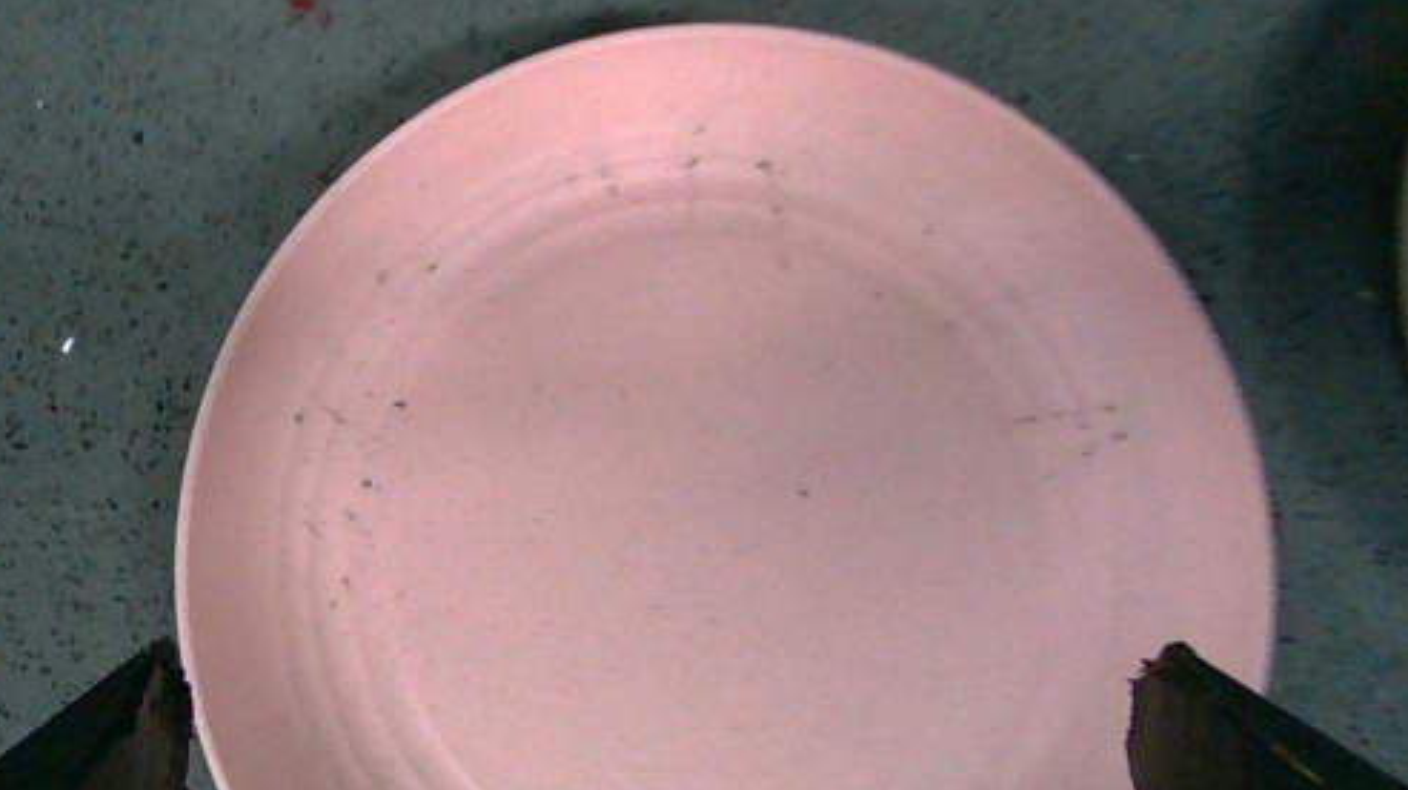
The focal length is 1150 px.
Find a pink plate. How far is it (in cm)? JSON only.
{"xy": [722, 456], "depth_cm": 25.9}
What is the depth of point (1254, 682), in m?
0.234
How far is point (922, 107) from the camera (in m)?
0.251
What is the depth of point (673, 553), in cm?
25.5
